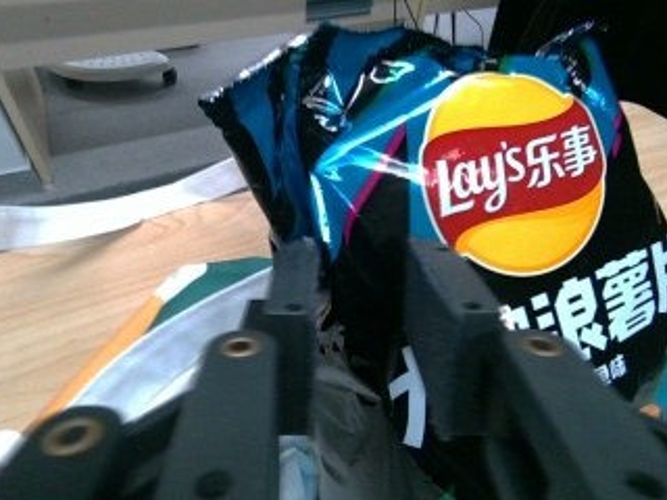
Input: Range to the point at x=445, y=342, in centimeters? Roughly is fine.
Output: Approx. 8 centimetres
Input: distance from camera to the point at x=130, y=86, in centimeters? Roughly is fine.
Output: Approx. 164 centimetres
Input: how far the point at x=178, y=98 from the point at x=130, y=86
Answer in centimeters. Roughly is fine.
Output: Approx. 20 centimetres
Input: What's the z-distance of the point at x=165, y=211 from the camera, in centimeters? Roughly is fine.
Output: Approx. 33 centimetres
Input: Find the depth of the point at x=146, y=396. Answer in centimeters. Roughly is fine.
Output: Approx. 18 centimetres
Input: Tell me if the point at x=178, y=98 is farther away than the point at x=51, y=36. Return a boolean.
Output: True
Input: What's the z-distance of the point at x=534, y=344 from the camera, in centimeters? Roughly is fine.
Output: Approx. 7 centimetres
